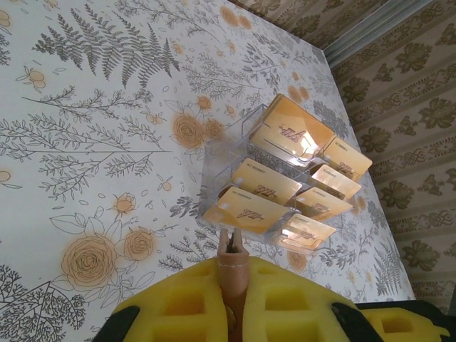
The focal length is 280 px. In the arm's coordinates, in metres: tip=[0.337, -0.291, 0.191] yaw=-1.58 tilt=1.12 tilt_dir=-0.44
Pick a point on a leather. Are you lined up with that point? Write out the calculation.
Leather: at (233, 246)
Where the gripper would land, going straight down: (89, 301)
Offset right in the image: about -0.010 m, ignoring height (the point only appears right of the landing spot because of the viewpoint)
Offset up in the image: about 0.005 m
Image right, in the arm's axes = (cos(yaw), sin(yaw)) = (cos(-1.58), sin(-1.58)) = (-0.009, -1.000)
Image up, in the arm's axes = (-sin(yaw), cos(yaw)) = (1.000, -0.009)
Move = offset right * image right + offset up * image up = -0.010 * (-0.009, -1.000) + 0.005 * (1.000, -0.009) = (0.005, 0.010) m
New position = tip + move = (0.337, -0.291) + (0.005, 0.010) = (0.342, -0.281) m
Distance to move = sqrt(0.005^2 + 0.010^2) = 0.011 m
Lined up (within 0.02 m)? 0.011 < 0.02, so yes
